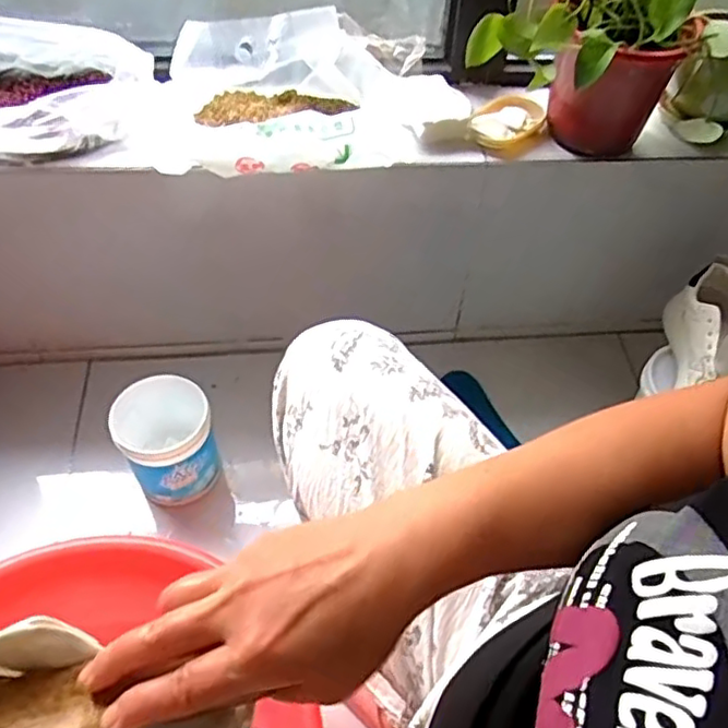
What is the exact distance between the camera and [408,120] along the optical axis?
828 millimetres

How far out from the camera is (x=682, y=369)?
0.824 metres

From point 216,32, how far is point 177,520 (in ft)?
1.962

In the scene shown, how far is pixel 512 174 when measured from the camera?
0.829 meters

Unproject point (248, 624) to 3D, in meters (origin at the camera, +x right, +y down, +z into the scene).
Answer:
(-0.049, 0.111, 0.298)

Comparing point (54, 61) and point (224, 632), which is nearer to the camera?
point (224, 632)

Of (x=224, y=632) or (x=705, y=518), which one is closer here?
(x=705, y=518)

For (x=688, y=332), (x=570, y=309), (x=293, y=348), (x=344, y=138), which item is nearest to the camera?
(x=293, y=348)

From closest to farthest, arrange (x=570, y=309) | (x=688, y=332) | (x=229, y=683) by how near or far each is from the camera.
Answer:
1. (x=229, y=683)
2. (x=688, y=332)
3. (x=570, y=309)

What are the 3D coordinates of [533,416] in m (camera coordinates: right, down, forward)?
(0.278, 0.085, 1.112)

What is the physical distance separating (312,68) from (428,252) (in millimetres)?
277

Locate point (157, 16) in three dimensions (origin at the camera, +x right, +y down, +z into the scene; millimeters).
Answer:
(-270, -458, 928)

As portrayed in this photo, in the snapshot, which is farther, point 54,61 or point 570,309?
point 570,309

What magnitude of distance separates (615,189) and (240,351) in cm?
54.9

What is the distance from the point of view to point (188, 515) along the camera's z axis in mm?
884

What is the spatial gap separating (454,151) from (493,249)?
0.174 m

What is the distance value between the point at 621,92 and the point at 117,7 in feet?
2.368

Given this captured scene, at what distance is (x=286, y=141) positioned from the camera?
0.717m

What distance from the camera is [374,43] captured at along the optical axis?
2.679 ft

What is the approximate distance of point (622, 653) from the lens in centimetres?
24.6

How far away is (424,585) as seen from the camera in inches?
12.57

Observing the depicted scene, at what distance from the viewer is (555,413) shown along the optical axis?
111.1 centimetres

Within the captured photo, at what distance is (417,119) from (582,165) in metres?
0.205
